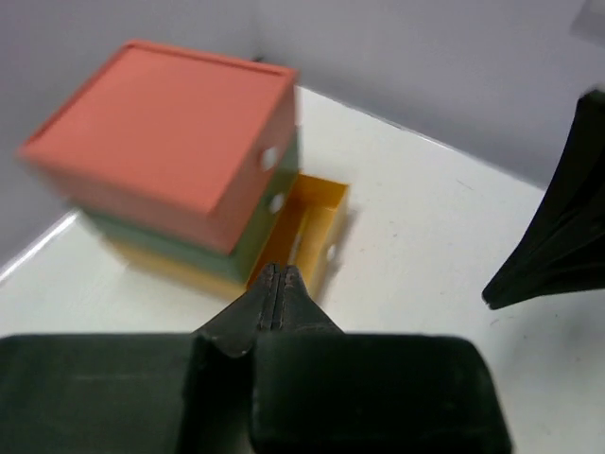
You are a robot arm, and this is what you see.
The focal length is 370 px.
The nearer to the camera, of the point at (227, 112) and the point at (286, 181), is the point at (227, 112).
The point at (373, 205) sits 54.2 cm from the camera.
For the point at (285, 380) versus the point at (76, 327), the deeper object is the point at (76, 327).
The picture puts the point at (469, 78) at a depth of 54.7 cm.
